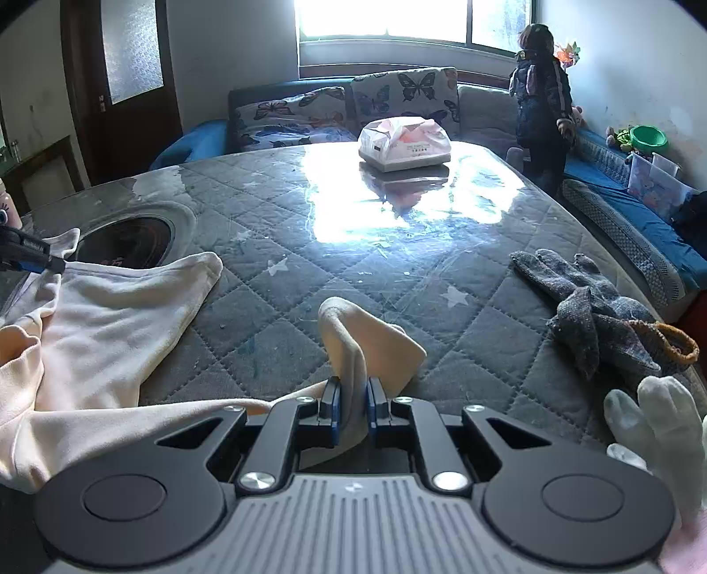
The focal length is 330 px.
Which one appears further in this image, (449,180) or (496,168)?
(496,168)

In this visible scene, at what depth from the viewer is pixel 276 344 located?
205 millimetres

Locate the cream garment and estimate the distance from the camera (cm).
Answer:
(111,318), 21.8 cm

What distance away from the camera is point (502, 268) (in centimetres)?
26.0

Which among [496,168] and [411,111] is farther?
[411,111]

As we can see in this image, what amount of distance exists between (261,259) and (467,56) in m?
2.82

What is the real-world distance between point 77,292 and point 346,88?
1730mm

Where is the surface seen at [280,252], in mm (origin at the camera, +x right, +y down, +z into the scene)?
(-64, -47, 281)

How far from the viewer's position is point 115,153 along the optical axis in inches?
69.05

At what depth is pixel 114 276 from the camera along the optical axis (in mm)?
268

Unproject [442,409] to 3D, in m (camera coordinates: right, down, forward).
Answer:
(0.049, 0.057, 0.169)

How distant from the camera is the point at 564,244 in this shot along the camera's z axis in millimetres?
291

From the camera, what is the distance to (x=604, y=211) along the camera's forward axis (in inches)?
42.52

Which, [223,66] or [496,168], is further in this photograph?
[223,66]

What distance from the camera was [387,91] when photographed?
1497mm

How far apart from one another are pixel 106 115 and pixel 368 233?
8.453 feet

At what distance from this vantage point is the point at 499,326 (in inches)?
8.37

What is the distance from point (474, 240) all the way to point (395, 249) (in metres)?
0.08

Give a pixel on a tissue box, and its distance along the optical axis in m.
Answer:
(404, 144), 0.410 m
